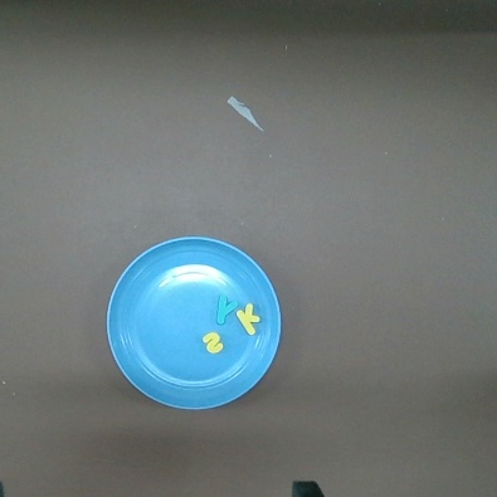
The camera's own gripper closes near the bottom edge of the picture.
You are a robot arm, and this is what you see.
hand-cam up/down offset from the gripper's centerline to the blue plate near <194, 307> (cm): 2.6 up
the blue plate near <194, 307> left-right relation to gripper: right
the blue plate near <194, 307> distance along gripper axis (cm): 41.2
